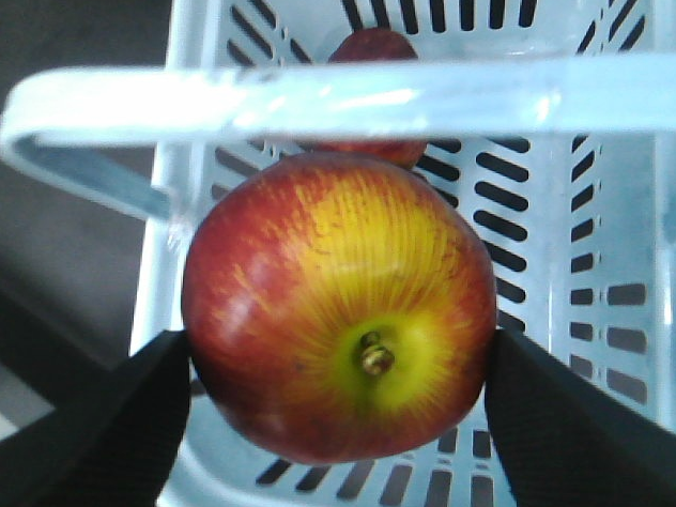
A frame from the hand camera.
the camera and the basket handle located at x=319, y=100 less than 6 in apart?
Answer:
yes
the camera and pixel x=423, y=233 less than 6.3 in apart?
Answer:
yes
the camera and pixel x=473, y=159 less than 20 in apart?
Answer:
yes
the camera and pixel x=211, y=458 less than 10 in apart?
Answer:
yes
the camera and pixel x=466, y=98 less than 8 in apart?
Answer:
yes
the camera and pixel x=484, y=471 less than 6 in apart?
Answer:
no
